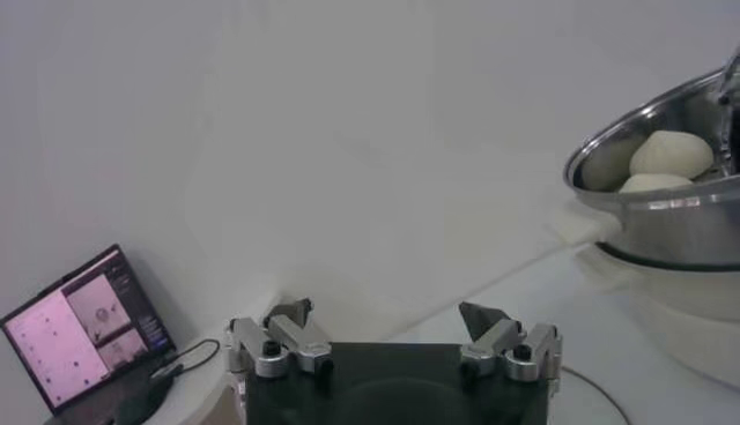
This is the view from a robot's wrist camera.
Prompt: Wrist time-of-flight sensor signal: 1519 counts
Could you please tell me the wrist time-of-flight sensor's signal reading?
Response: The wrist time-of-flight sensor's signal reading is 1519 counts.

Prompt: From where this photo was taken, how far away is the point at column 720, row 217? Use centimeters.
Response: Maybe 26.7 cm.

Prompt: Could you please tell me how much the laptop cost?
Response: Sorry, the photo can't tell me.

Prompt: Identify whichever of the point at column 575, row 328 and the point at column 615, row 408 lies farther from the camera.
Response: That would be the point at column 575, row 328.

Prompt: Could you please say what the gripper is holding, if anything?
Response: Nothing; it's empty.

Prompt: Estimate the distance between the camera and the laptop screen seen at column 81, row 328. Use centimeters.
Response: It's roughly 81.9 cm from the lens.

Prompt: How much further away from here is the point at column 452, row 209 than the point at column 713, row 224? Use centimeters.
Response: It's 43.8 cm farther away.

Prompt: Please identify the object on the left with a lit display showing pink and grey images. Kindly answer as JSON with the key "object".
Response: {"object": "laptop"}

